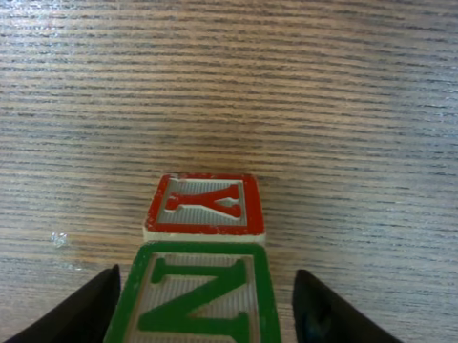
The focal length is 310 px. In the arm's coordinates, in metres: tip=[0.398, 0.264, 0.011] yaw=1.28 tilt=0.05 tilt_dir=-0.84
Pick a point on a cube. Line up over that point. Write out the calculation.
Cube: pixel (197, 299)
Where the gripper would land: (207, 240)
Gap right in the image ≈ -0.001 m
Gap up in the image ≈ 0.025 m, ignoring height (the point only appears below the landing spot because of the viewpoint)
Image right, in the arm's axes = (cos(yaw), sin(yaw)) = (cos(1.28), sin(1.28)) = (0.287, 0.958)
Image up, in the arm's axes = (-sin(yaw), cos(yaw)) = (-0.958, 0.287)
Move = gap right * image right + gap up * image up = -0.001 * (0.287, 0.958) + 0.025 * (-0.958, 0.287) = (-0.024, 0.006) m
Target = tip + move = (0.398, 0.264) + (-0.024, 0.006) = (0.374, 0.270) m
Length of the move = sqrt((-0.024)^2 + 0.006^2) = 0.025 m
Lined up already (within 0.02 m)? 0.025 >= 0.02, so no
